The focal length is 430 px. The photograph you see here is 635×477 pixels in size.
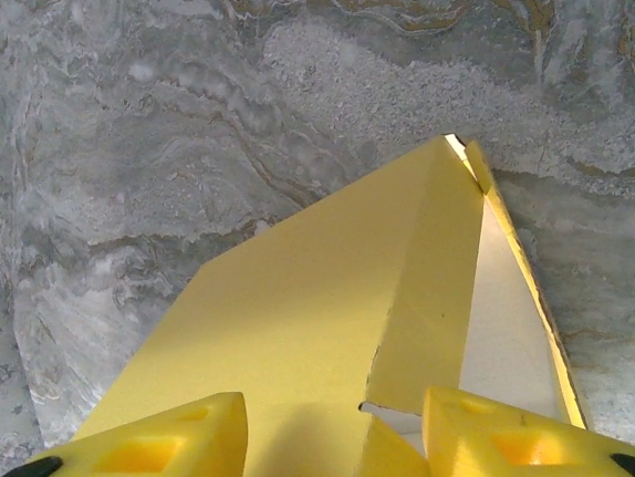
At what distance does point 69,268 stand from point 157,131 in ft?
0.760

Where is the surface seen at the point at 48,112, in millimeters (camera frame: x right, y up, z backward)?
(-284, 133, -462)

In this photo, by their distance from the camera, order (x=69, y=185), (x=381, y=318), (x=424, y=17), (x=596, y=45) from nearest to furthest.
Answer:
(x=381, y=318) < (x=596, y=45) < (x=424, y=17) < (x=69, y=185)

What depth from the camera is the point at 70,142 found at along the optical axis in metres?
0.443

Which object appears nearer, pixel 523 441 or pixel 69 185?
pixel 523 441

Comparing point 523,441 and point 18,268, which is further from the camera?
point 18,268

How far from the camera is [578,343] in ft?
0.631

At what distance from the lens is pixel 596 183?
180 mm

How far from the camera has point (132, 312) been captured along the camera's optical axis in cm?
42.0

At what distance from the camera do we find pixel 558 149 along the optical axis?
0.187 metres

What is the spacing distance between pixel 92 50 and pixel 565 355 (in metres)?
0.437

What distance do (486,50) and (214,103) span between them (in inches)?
7.45

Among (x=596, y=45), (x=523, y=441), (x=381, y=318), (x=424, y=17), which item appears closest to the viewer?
(x=523, y=441)

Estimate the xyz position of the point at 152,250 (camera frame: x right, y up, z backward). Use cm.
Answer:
(-14.6, -1.1, -38.5)

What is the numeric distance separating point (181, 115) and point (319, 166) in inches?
5.33

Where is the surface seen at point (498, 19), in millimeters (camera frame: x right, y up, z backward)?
(82, 100, -194)

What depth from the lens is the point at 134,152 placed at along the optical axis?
1.243ft

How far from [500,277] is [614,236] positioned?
0.167 ft

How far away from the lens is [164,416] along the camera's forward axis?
0.257ft

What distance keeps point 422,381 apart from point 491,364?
132mm

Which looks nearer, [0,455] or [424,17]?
[424,17]

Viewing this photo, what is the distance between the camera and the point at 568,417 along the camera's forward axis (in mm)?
197

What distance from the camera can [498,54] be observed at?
19.6cm
